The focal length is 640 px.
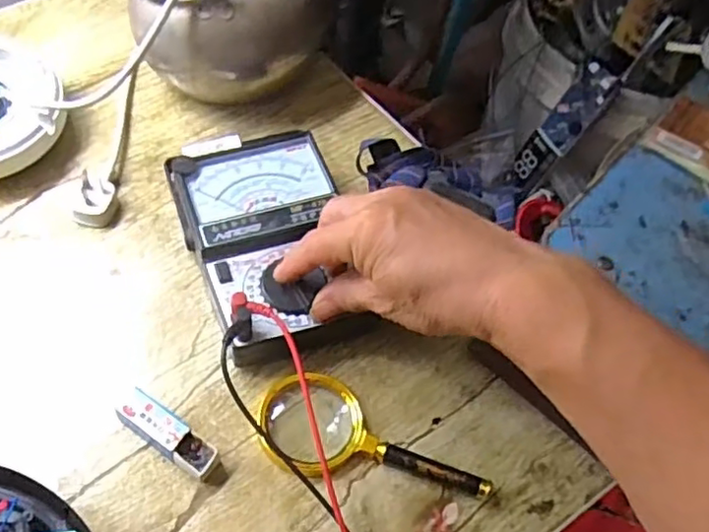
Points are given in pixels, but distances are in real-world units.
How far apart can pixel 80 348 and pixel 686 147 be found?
53.0 centimetres

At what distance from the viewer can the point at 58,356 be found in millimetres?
427

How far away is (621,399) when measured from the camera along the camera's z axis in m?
0.30

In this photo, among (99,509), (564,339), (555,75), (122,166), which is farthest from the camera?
(555,75)

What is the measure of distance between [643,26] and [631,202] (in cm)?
33.7

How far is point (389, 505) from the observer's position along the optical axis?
1.307 feet

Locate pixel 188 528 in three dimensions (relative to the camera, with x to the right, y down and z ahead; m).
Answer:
(-0.103, 0.163, 0.371)

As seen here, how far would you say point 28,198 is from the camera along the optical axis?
0.50m

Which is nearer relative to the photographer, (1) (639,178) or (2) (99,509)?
(2) (99,509)

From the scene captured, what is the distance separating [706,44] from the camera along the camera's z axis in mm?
672

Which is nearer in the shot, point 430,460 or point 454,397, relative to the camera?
point 430,460

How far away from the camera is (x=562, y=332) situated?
0.32m

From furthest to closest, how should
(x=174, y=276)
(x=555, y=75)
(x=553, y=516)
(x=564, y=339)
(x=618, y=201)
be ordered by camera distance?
(x=555, y=75) > (x=618, y=201) > (x=174, y=276) > (x=553, y=516) > (x=564, y=339)

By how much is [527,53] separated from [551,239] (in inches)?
15.76

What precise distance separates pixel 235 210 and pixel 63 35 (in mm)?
301

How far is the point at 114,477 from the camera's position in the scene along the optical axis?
1.254 feet

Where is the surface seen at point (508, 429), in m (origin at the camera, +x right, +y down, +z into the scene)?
(0.101, 0.111, 0.439)

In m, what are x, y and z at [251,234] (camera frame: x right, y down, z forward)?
(-0.074, -0.021, 0.448)

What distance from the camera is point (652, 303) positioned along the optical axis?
0.53 metres

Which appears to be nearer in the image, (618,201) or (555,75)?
(618,201)

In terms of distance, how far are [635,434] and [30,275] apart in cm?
40.8

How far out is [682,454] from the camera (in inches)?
11.45

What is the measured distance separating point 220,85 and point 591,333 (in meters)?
0.36
